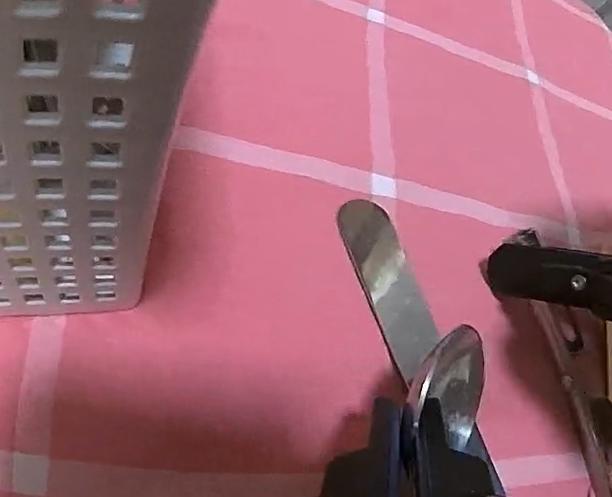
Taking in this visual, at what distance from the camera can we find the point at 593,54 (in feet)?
0.985

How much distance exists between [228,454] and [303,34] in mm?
172

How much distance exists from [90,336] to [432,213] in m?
0.127

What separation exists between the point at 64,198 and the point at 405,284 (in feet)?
0.358

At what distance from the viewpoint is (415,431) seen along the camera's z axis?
0.105 meters

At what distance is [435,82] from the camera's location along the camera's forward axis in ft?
0.734

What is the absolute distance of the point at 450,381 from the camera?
12.2 cm

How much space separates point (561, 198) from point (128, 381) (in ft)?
0.675

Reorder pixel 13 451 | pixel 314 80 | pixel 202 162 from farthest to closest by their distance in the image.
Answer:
pixel 314 80
pixel 202 162
pixel 13 451

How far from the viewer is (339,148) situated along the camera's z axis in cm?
18.4

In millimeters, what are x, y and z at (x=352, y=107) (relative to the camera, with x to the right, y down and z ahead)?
(17, -58, 197)

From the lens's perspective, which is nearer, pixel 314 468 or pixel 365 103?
pixel 314 468

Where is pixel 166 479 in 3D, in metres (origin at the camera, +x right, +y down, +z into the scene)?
(-0.037, 0.055, 0.111)

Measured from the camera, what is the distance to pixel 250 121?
175mm

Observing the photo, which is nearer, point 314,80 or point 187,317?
point 187,317

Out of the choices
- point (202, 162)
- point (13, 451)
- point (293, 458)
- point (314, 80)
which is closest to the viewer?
point (13, 451)

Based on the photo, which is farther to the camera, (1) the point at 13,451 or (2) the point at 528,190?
(2) the point at 528,190

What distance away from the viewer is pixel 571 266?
132 millimetres

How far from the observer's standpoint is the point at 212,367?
0.130 metres

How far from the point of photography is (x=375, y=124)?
0.197 meters

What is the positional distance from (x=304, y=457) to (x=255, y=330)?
3.8 centimetres

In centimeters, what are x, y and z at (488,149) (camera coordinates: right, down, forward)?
(8.3, -4.7, 21.6)

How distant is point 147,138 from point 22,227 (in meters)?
0.033
